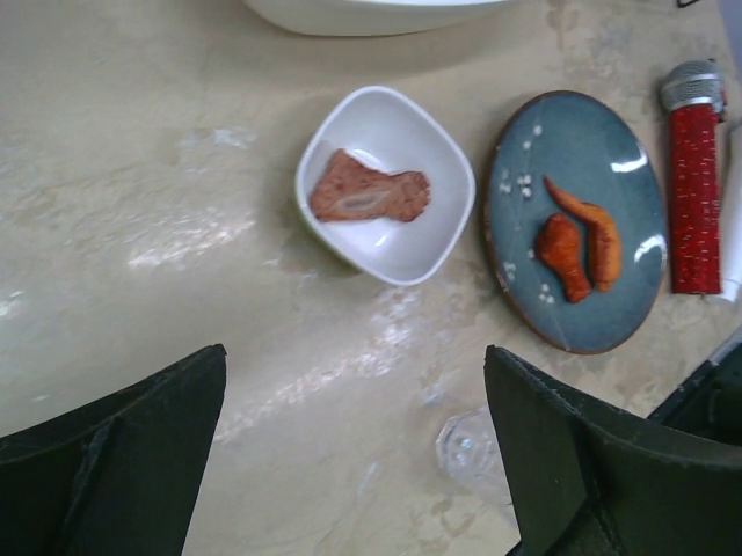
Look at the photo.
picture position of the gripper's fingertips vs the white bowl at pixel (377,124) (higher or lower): Lower.
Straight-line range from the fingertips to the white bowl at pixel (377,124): 175mm.
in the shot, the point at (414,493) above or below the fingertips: Below.
